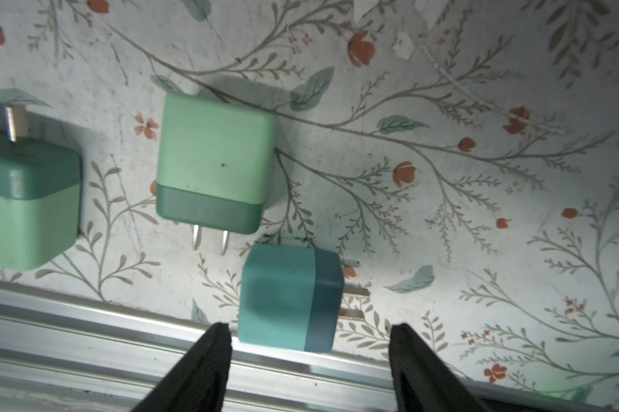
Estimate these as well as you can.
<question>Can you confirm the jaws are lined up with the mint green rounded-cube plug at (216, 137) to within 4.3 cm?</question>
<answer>No</answer>
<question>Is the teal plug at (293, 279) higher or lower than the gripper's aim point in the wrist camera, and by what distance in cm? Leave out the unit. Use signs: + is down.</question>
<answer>-0.9</answer>
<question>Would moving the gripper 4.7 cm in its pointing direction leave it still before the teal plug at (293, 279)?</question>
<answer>No</answer>
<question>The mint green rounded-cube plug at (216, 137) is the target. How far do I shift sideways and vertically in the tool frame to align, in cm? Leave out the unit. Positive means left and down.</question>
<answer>[3.7, -6.4]</answer>
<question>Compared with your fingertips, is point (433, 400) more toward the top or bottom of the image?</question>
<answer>Bottom</answer>
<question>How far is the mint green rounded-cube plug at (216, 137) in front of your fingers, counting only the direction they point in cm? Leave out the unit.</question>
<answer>2.7</answer>
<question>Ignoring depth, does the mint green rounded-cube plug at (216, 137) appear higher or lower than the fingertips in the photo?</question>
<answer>Higher</answer>
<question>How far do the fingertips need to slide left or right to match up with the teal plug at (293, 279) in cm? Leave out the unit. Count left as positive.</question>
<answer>1.1</answer>
